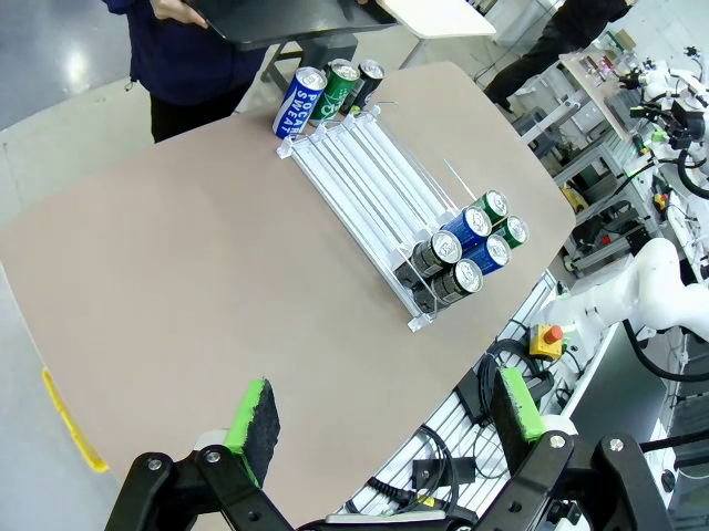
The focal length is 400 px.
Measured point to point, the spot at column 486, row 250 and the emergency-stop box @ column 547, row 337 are 443 mm apart.
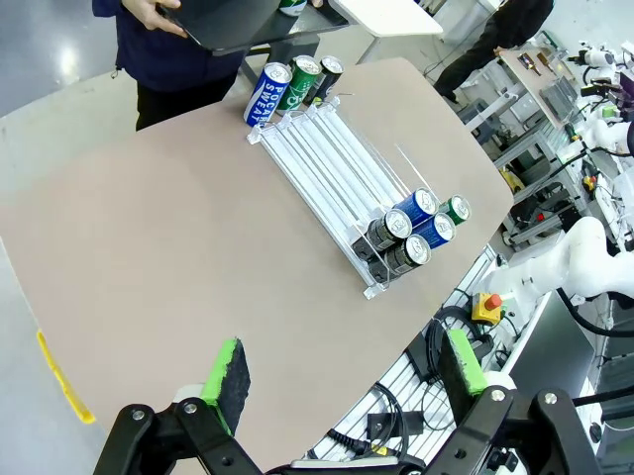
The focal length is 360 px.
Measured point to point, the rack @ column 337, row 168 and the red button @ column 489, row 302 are 548 mm apart.
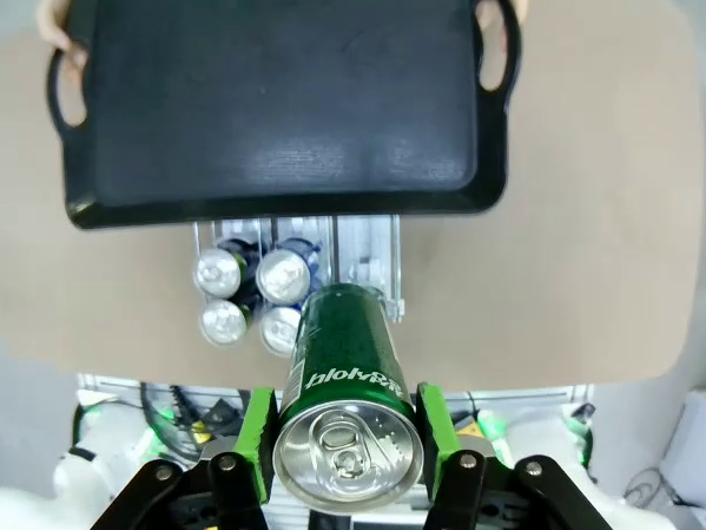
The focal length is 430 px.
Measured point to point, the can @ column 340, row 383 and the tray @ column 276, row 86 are 281 mm apart.
